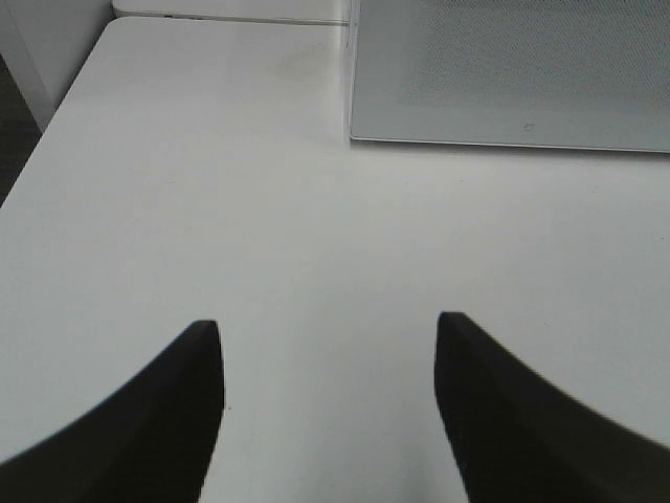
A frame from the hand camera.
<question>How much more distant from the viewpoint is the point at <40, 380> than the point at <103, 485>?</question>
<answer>~12.0 inches</answer>
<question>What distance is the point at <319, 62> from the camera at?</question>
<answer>~25.5 inches</answer>
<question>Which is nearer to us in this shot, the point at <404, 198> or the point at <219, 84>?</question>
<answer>the point at <404, 198></answer>
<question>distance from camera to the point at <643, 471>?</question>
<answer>~2.4 inches</answer>
